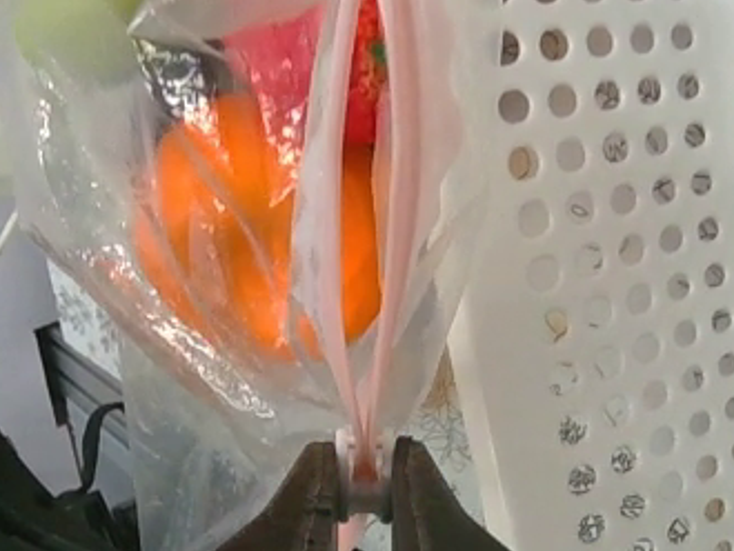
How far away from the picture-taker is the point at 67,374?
0.759 meters

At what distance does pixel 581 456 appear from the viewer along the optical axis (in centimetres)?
18.9

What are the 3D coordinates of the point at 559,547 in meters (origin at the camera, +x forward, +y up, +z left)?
(0.186, -0.060, -0.042)

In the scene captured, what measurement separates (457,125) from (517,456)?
0.229ft

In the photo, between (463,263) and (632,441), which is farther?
(632,441)

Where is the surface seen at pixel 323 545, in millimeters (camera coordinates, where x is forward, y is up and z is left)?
(100, -32, 5)

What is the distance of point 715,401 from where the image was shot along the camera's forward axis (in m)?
0.206

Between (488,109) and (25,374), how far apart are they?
0.686 metres

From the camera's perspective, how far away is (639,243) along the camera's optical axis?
0.643 ft

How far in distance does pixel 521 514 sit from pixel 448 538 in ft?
0.304

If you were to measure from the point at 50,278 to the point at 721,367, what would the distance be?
0.656 meters

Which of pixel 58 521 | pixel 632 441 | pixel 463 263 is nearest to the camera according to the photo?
pixel 463 263

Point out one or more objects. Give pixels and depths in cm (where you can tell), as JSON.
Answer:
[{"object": "pink zipper", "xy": [365, 463], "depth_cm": 13.8}, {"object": "orange", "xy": [245, 261]}]

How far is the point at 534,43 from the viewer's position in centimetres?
18.2

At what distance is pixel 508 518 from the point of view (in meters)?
0.181

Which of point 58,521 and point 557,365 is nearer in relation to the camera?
point 557,365

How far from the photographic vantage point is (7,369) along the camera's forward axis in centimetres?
75.8

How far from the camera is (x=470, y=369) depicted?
179 millimetres
